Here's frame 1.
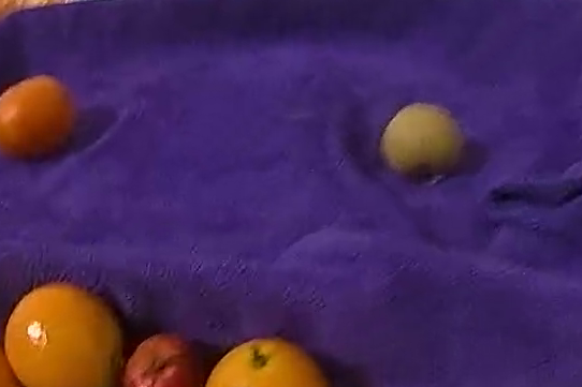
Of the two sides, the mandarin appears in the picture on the left.
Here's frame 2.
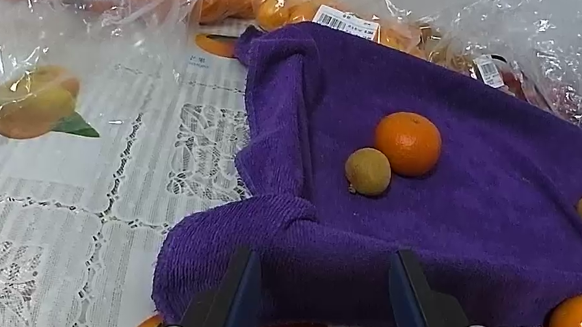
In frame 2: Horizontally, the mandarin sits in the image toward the right.
